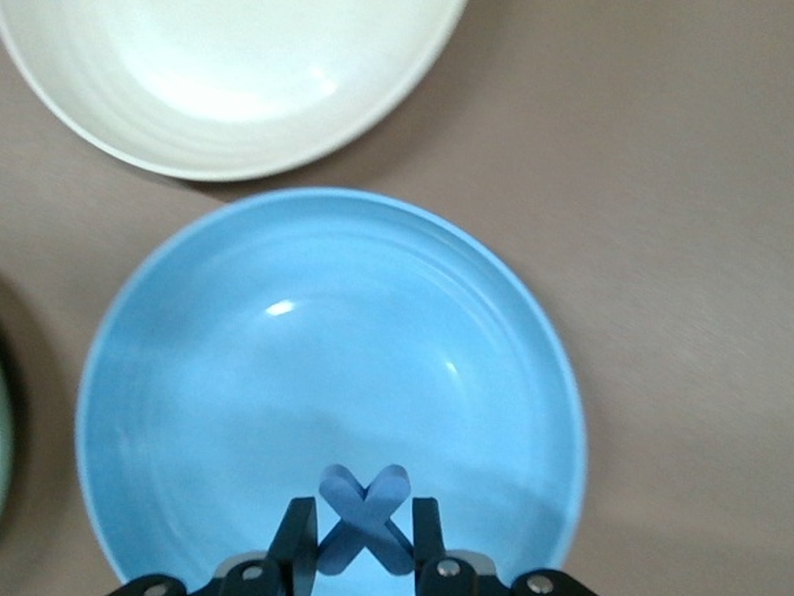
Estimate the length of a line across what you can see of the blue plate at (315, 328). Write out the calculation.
True size ≈ 19.3 cm
Opposite edges: (80, 392), (573, 381)
Size in pixels = √((573 - 80)² + (392 - 381)²) = 493 px
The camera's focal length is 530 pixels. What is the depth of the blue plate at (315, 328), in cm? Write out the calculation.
Depth = focal length · true size / size in pixels = 530 · 19.3 / 493 = 20.7 cm
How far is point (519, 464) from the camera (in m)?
0.202
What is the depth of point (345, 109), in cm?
20.9
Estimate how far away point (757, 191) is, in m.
0.203
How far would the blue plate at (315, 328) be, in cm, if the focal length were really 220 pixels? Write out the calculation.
Depth = focal length · true size / size in pixels = 220 · 19.3 / 493 = 8.6 cm
